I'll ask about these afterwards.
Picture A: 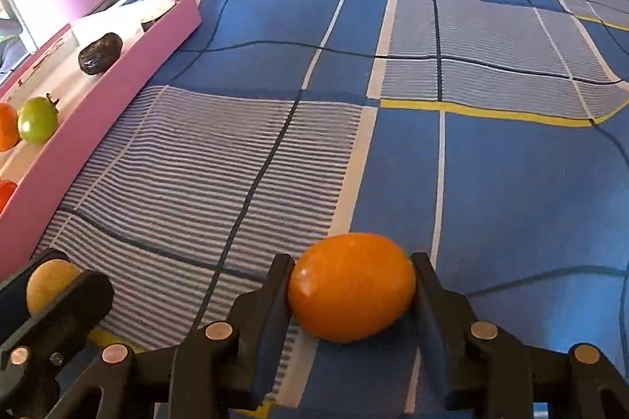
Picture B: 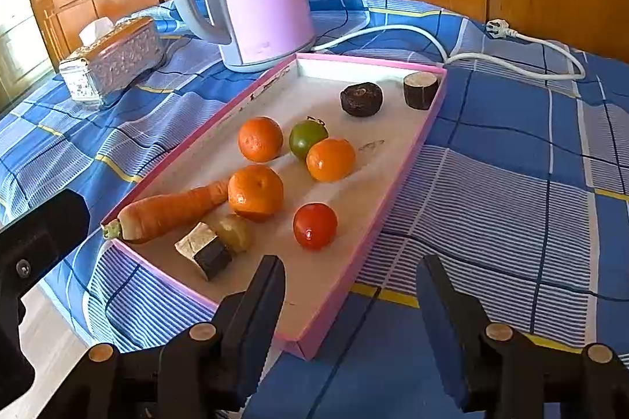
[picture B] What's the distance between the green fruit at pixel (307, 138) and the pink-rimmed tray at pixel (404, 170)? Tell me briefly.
approx 83mm
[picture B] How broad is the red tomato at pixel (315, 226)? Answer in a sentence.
I'd put it at 29mm.
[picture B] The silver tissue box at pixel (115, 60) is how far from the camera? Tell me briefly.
Estimated at 466mm.
